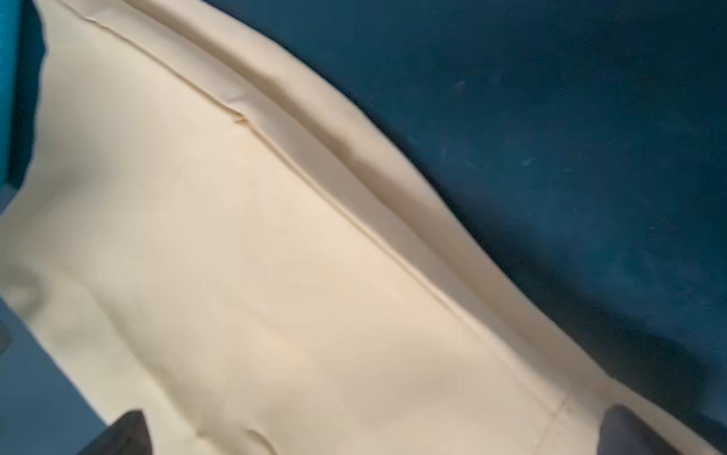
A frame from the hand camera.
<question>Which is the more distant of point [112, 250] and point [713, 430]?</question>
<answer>point [112, 250]</answer>
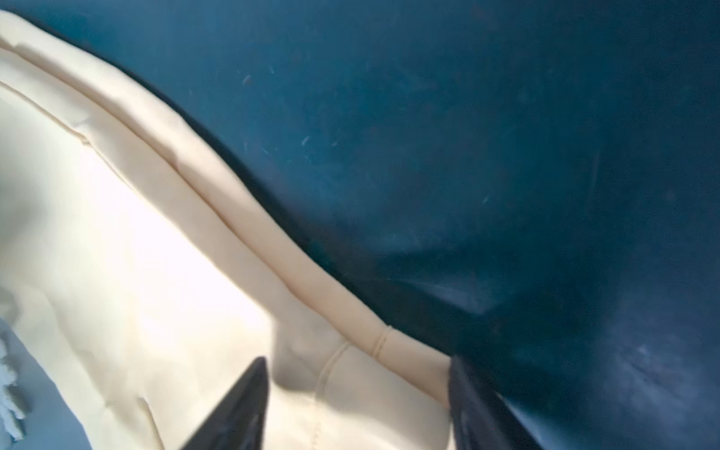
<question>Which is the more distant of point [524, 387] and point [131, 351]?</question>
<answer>point [131, 351]</answer>
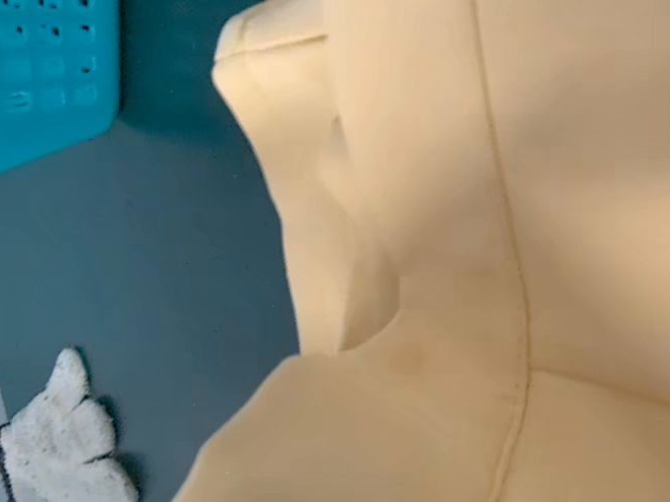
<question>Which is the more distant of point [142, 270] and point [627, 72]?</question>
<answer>point [142, 270]</answer>
